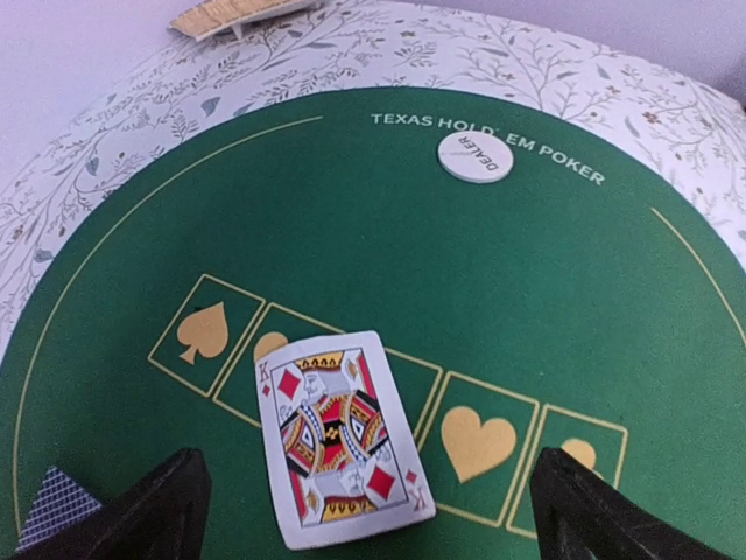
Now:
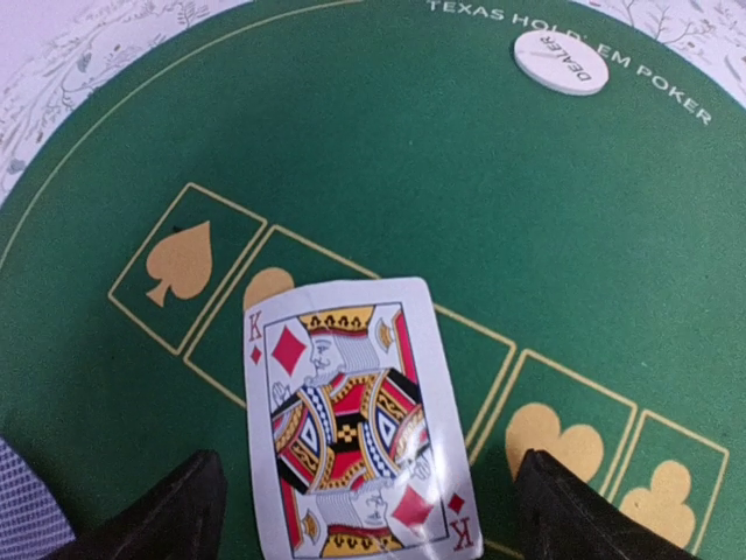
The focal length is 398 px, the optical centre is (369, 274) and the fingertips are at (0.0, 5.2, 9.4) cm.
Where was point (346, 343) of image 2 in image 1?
[327, 376]
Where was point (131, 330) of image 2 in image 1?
[169, 382]
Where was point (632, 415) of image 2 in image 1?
[536, 409]
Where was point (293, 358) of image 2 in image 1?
[292, 389]
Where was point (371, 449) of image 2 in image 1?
[348, 442]
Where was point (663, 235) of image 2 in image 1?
[556, 280]
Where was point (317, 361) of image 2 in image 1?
[309, 388]
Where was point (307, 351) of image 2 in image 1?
[301, 383]
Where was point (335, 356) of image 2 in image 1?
[320, 384]
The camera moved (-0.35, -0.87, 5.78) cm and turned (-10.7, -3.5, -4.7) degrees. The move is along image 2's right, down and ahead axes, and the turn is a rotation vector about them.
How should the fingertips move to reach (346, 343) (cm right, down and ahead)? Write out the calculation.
In image 1: (327, 376)
Lens distortion: small
Corrected for the turn = (327, 376) rotated by (10.7, 3.5, 4.7) degrees = (347, 297)
Parallax in y = 297 - 343 = -46 px
Pixels from centre = 297 - 274 = 23 px
Depth = (focal length × move down - pixels from centre × move ahead) / parallax = (398 × (-0.87) - 23 × 5.78) / (-46) = (-346.26 - 132.94) / (-46) = -479.2 / (-46) = 10.4 cm
Right of the camera = (x - centre x) × depth / focal length = (346 - 369) × 10.4 / 398 = -0.6 cm
Down from the camera = (y - centre y) × depth / focal length = (343 - 274) × 10.4 / 398 = 1.8 cm
Offset = (right, down, depth) - fingertips = (-0.6, 1.8, 10.4) - (0.0, 5.2, 9.4) = (-0.6, -3.4, 1.0) cm
Between the fingers? no
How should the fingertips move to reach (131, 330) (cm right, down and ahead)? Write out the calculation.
In image 1: (169, 382)
Lens distortion: noticeable, but triangulation still works here
Corrected for the turn = (169, 382) rotated by (10.7, 3.5, 4.7) degrees = (199, 289)
Parallax in x = 199 - 131 = 68 px
Pixels from centre = 199 - 369 = -170 px
Depth = (focal length × move right - pixels from centre × move ahead) / parallax = (398 × (-0.35) - (-170) × 5.78) / 68 = (-139.3 - (-982.6)) / 68 = 843.3 / 68 = 12.4 cm
Right of the camera ≈ -8.5 cm
Down from the camera ≈ 2.0 cm
Offset = (right, down, depth) - fingertips = (-8.5, 2.0, 12.4) - (0.0, 5.2, 9.4) = (-8.5, -3.2, 3.0) cm
Between the fingers? no
